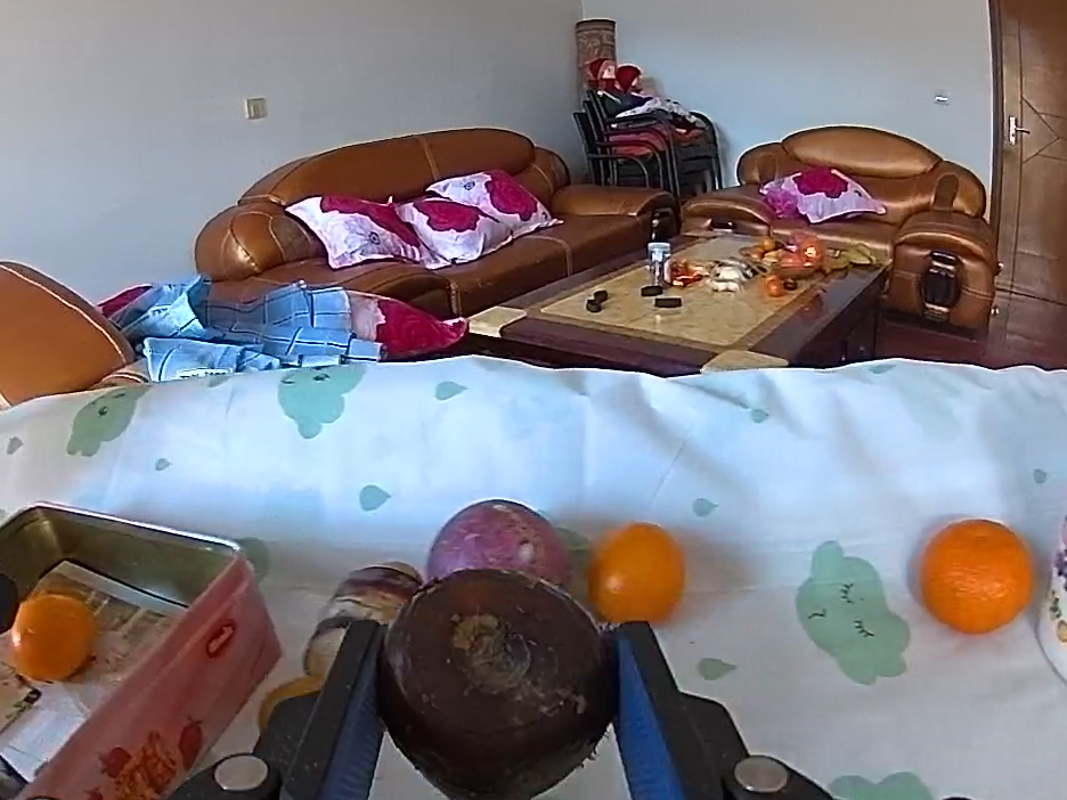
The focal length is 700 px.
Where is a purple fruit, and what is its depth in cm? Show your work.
Position in the image: (488, 536)
Opposite edges: (436, 538), (565, 546)
Size in pixels = sqrt((565 - 436)**2 + (546 - 538)**2) = 129 px
Physical size ~ 4.5 cm
Depth = focal length * physical size / size in pixels = 700 * 4.5 / 129 = 24.4 cm
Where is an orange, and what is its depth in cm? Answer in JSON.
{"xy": [976, 577], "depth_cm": 21.5}
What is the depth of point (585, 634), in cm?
10.9
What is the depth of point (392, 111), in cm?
306.6
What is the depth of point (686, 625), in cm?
25.6
